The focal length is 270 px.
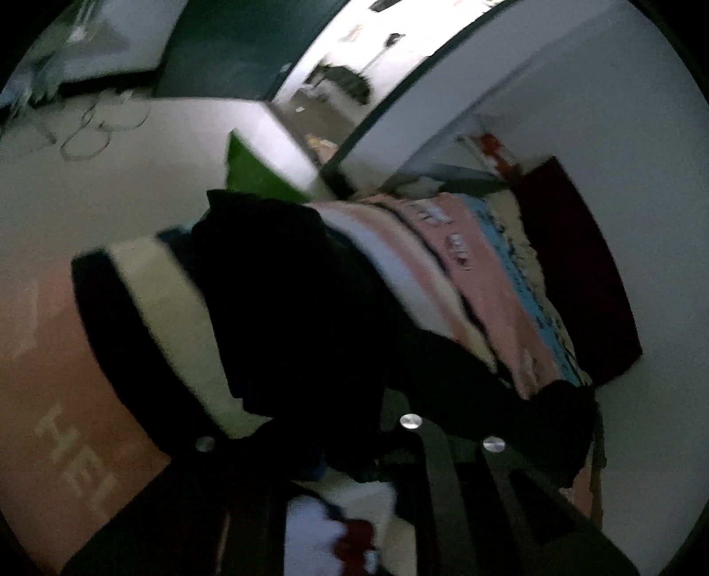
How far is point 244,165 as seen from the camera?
0.478 metres

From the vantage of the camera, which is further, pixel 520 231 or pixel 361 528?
pixel 520 231

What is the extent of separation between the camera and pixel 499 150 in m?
1.131

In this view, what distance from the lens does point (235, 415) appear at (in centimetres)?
15.0

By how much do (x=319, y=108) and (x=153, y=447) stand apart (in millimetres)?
2404

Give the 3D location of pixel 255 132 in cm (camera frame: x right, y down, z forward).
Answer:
(-50.3, -88.0, 118.9)

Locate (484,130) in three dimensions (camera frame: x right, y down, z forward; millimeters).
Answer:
(674, -844, 1055)

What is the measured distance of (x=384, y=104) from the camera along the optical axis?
0.986m

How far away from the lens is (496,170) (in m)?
1.149

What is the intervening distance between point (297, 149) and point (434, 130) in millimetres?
780

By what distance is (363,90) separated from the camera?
1.692m

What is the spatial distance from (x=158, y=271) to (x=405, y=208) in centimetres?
49.0

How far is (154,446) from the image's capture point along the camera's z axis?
0.343 feet

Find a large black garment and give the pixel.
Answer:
(309,310)

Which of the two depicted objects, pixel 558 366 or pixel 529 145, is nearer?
pixel 558 366

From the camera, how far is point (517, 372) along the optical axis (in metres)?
0.527

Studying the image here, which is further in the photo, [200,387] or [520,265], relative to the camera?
[520,265]

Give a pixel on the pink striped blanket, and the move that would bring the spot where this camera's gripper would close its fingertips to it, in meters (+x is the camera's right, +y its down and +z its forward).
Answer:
[478,283], offset (0.291, -0.069, 0.441)

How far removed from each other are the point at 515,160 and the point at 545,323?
0.864m
